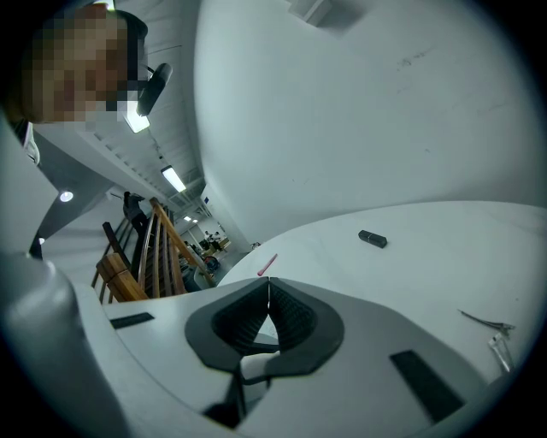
Q: please estimate depth for the pink makeup pencil at 264,269
Give it in m. A rough figure will do. Leave out the unit.
A: 0.5
Q: checking depth order, the spot at pixel 237,179 or the spot at pixel 190,126 nearer the camera?
A: spot at pixel 237,179
Q: Need depth of the spot at pixel 215,217 from the camera. Give it in m. A rough figure will do. Leave out the unit.
A: 3.5
Q: How far does the dark lipstick tube at 373,239 sit from the pink makeup pencil at 264,269, in m? A rough figure will do. Leave out the unit.
A: 0.4
